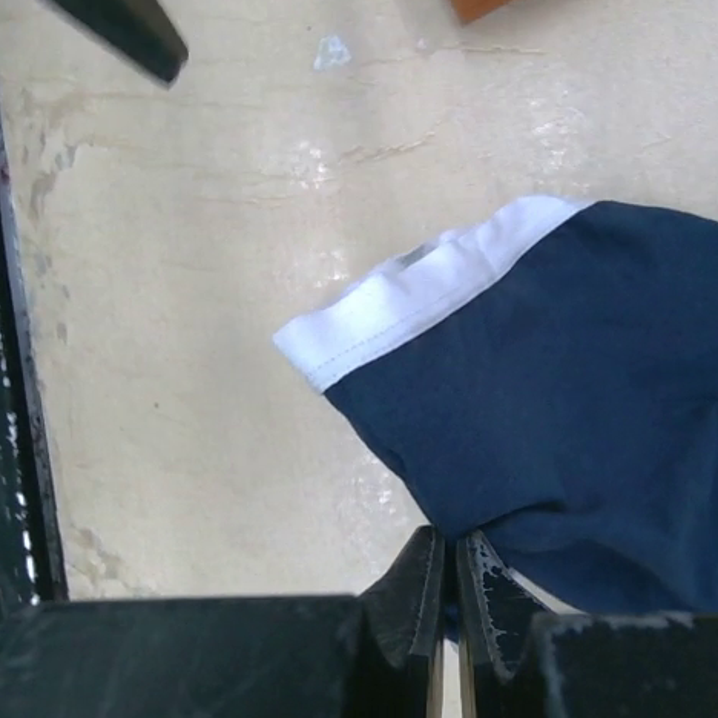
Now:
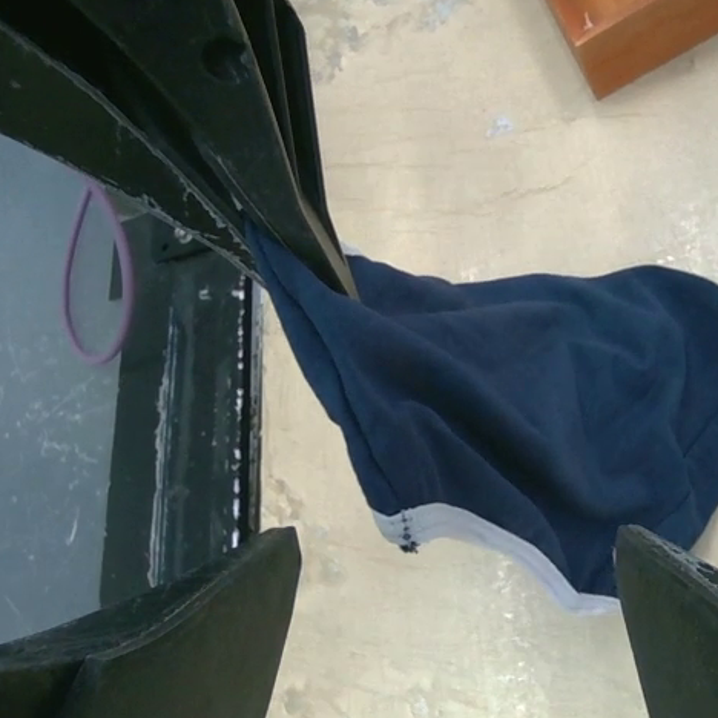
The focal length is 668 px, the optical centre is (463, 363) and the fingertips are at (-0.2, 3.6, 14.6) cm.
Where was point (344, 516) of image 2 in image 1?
[175, 573]
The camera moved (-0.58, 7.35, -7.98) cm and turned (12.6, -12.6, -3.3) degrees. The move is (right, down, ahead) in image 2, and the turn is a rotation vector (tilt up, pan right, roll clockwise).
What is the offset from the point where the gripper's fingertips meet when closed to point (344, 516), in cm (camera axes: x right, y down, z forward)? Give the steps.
In image 1: (175, 573)
Lens distortion: small
With the camera's turn undone = (175, 573) rotated by (-12.6, 12.6, 3.3) degrees = (303, 713)
Disparity in y = 713 - 516 = 197 px
Pixels from centre = 713 - 363 = 350 px
Depth = (focal length · move down - pixels from centre · move ahead) / disparity = (668 · 7.35 - 350 · (-7.98)) / 197 = (4909.8 - (-2793)) / 197 = 7702.8 / 197 = 39.1 cm
Right of the camera = (x - centre x) · depth / focal length = (344 - 463) · 39.1 / 668 = -7.0 cm
Down from the camera = (y - centre y) · depth / focal length = (516 - 363) · 39.1 / 668 = 9.0 cm
Offset = (right, down, depth) - fingertips = (-7.0, 9.0, 39.1) - (-0.2, 3.6, 14.6) = (-6.8, 5.4, 24.5) cm
Between the fingers? no
